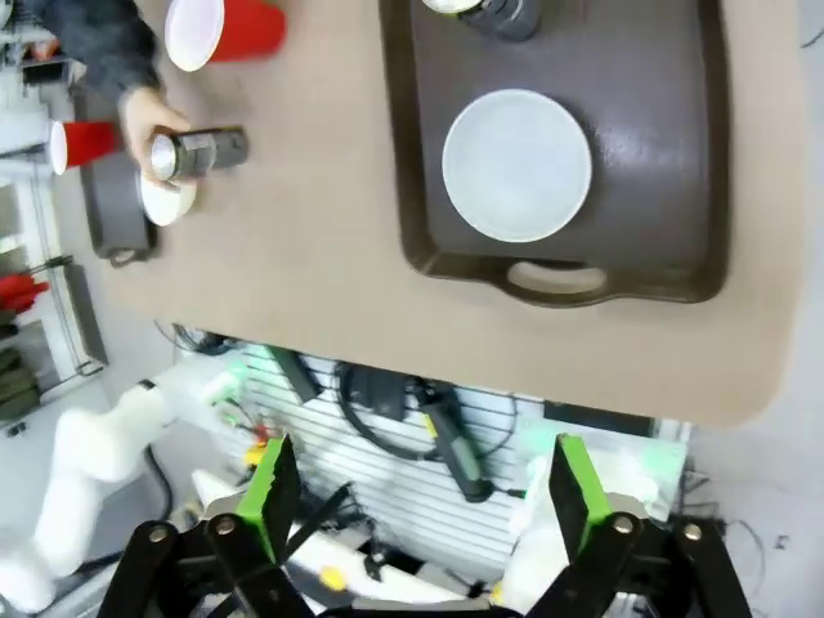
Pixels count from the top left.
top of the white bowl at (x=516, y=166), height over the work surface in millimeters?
48 millimetres
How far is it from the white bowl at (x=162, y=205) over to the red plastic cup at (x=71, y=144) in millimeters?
261 millimetres
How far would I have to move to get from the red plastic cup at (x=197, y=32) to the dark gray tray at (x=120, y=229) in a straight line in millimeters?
546 millimetres
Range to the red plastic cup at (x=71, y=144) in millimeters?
600 millimetres
